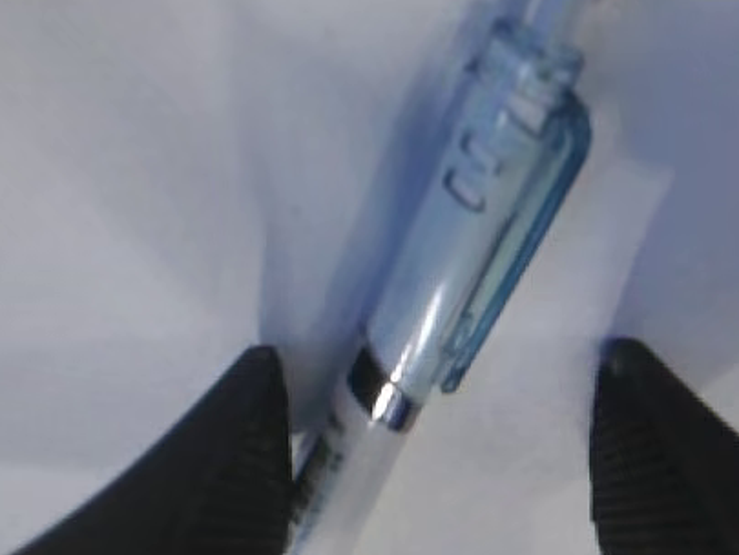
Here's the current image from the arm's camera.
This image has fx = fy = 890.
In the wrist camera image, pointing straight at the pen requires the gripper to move up.
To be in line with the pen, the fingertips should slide 0.8 cm to the right.
